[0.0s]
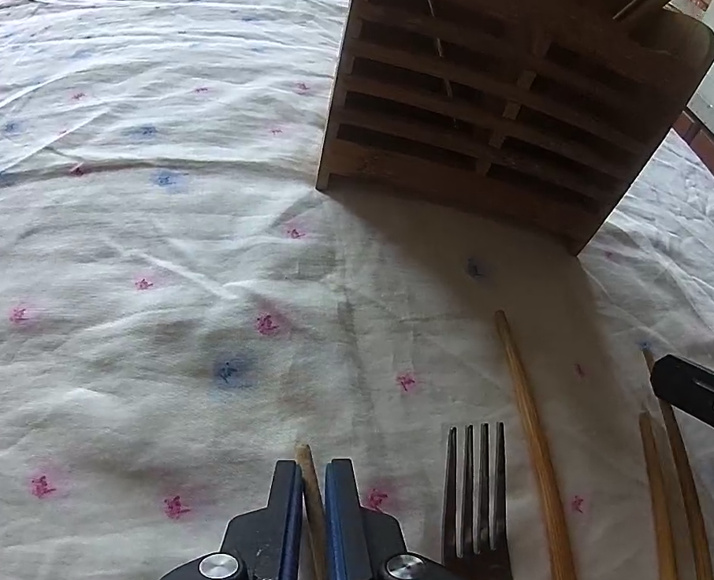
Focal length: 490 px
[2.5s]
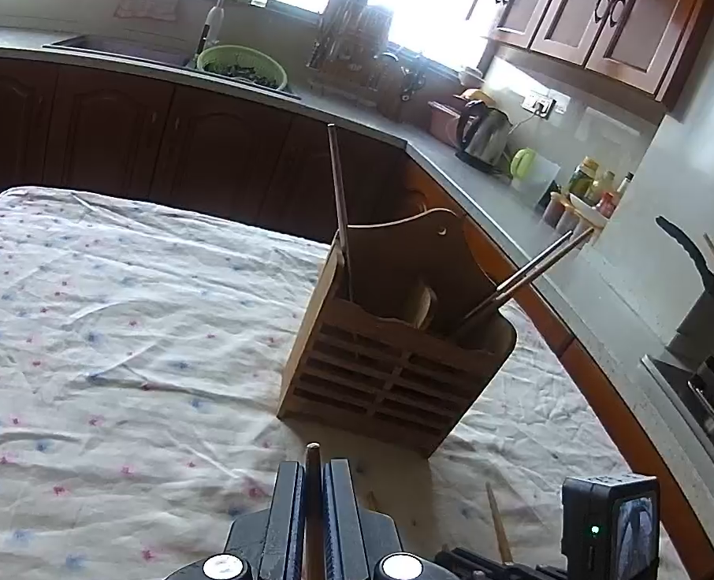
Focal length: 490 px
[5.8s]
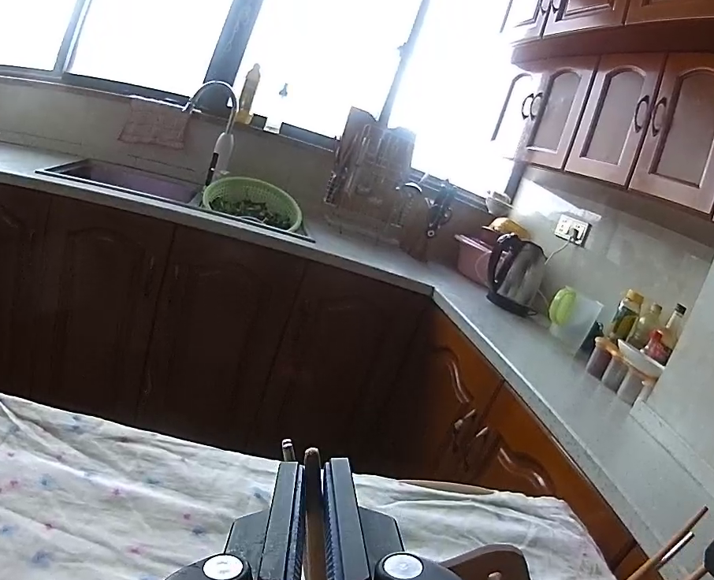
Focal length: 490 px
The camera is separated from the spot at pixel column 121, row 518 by thirty-two centimetres.
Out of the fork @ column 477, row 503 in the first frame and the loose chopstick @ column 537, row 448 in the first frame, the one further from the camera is the loose chopstick.
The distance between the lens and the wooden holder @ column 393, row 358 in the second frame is thirty-five centimetres.
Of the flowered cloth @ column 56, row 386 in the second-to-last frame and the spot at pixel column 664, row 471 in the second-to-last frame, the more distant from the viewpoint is the spot at pixel column 664, row 471 in the second-to-last frame.
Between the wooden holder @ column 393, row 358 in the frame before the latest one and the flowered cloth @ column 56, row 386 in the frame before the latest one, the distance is twenty-five centimetres.
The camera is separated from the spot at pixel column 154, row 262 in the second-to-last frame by forty-eight centimetres.
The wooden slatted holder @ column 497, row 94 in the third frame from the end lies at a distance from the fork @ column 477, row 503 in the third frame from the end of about fifteen centimetres.
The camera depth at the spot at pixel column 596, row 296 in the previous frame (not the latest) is ninety centimetres.
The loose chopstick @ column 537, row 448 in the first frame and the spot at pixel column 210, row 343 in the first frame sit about eleven centimetres from each other.
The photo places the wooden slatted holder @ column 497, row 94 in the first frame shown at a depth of eighteen centimetres.
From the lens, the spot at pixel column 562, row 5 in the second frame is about one hundred twenty-eight centimetres away.
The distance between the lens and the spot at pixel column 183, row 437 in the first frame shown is thirteen centimetres.
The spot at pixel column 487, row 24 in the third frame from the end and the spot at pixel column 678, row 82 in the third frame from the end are nine centimetres apart.
